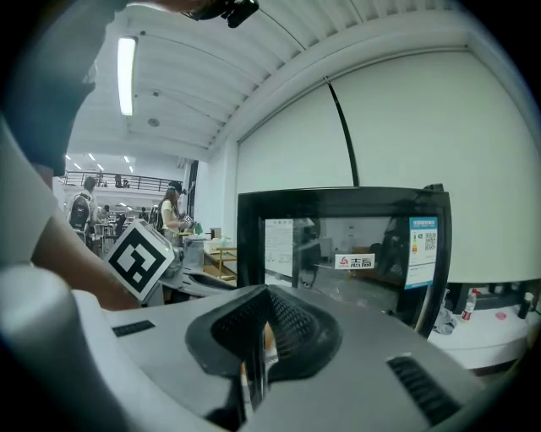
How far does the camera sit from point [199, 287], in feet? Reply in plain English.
The photo places point [199, 287] at a depth of 0.5 feet.

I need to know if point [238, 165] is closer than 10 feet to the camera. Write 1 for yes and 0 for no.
1

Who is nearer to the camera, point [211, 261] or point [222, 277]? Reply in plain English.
Measured from the camera, the closer of point [211, 261] and point [222, 277] is point [222, 277].

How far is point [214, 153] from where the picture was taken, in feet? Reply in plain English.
The camera depth at point [214, 153] is 8.0 feet.

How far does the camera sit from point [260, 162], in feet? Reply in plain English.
The distance between the camera and point [260, 162] comes out to 5.4 feet.

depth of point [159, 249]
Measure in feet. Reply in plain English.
The distance between the lens and point [159, 249] is 0.3 feet.

